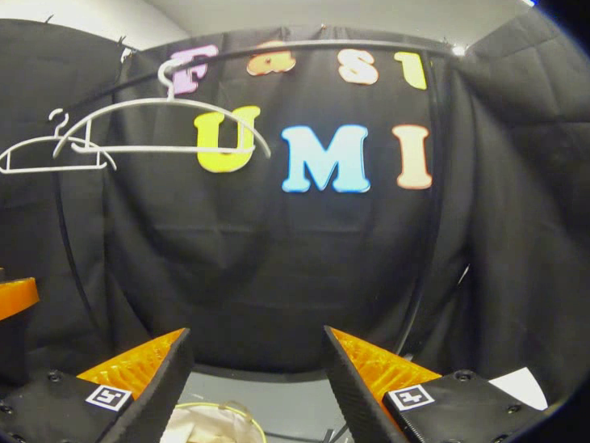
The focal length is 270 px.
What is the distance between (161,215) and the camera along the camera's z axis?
1046mm

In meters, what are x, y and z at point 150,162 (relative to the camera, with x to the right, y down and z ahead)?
(-0.651, -0.315, 1.023)

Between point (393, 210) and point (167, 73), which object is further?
point (393, 210)

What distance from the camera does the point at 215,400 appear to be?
3.291 ft

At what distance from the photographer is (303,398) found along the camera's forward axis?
1.05 metres

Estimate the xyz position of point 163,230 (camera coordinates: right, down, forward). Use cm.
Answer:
(-58.5, 4.7, 105.0)

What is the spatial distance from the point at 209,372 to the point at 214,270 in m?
0.75

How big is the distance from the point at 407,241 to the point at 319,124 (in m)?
0.65

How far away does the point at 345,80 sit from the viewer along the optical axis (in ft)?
3.17

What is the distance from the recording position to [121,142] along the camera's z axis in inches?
39.60

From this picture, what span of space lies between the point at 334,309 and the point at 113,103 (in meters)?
1.61

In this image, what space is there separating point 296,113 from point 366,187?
1.470 ft

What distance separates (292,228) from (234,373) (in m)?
0.99

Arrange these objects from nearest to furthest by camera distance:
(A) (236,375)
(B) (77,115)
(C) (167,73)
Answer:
(C) (167,73) → (B) (77,115) → (A) (236,375)

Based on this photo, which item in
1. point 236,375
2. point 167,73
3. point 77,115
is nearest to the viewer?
point 167,73

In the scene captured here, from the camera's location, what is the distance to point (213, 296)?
1089 millimetres

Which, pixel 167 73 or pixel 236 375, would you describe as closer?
pixel 167 73

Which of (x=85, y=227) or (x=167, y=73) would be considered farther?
(x=85, y=227)

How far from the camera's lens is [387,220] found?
1.00 m

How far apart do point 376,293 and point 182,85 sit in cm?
143.2

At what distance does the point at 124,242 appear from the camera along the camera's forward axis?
1.03m

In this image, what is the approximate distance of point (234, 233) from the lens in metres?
1.05

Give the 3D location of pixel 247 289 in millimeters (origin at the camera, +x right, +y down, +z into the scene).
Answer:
(-202, 338, 1078)
